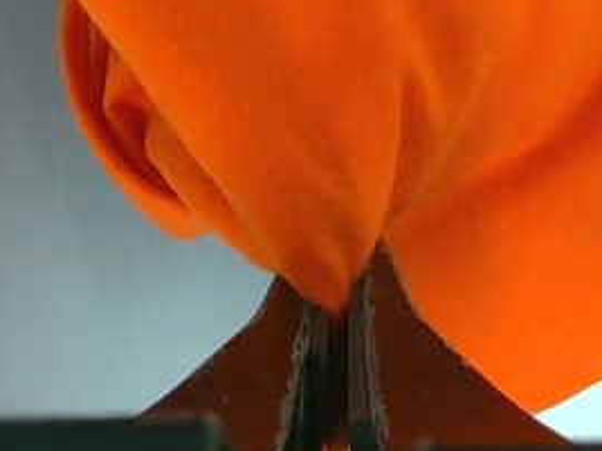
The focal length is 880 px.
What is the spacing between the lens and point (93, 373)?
27.7 centimetres

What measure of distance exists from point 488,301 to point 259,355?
8.0 centimetres

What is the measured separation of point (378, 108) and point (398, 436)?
2.53 inches

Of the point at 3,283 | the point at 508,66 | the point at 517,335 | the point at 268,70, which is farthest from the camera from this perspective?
the point at 3,283

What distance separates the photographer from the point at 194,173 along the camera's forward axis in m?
0.136

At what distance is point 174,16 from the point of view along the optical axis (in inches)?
4.69

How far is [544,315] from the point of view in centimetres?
17.2

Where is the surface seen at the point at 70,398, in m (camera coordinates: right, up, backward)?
(-0.068, -0.050, -0.270)

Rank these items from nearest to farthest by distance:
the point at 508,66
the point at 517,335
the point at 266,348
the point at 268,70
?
the point at 266,348
the point at 268,70
the point at 508,66
the point at 517,335

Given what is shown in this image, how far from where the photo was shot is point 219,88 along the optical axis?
12.0cm

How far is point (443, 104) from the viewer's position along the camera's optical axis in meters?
0.136

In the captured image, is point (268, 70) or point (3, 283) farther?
point (3, 283)

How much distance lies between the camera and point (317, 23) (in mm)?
125

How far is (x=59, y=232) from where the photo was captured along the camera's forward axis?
26.6cm

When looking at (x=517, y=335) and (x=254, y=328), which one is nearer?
(x=254, y=328)

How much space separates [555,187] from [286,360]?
85 millimetres

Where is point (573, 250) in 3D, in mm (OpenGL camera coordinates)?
(52, -5, -167)

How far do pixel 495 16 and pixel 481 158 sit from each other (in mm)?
26

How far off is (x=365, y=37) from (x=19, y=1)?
157 mm

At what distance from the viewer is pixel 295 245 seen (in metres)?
0.122

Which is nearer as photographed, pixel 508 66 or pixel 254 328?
pixel 254 328

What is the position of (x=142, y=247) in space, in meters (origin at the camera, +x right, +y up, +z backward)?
(-0.052, -0.007, -0.297)
